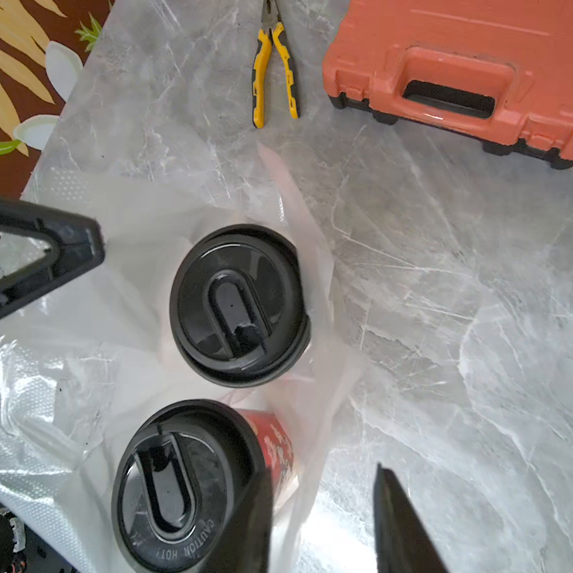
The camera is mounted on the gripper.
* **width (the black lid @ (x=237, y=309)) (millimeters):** 82
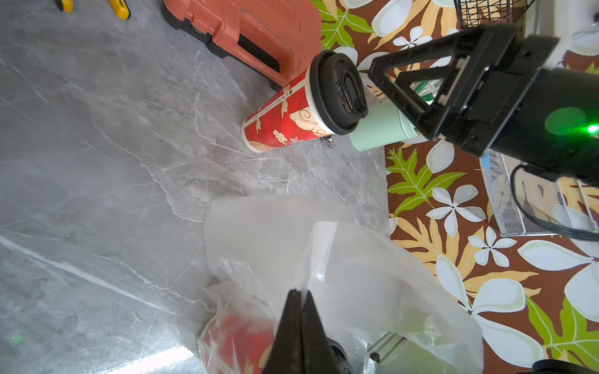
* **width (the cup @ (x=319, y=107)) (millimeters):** 75
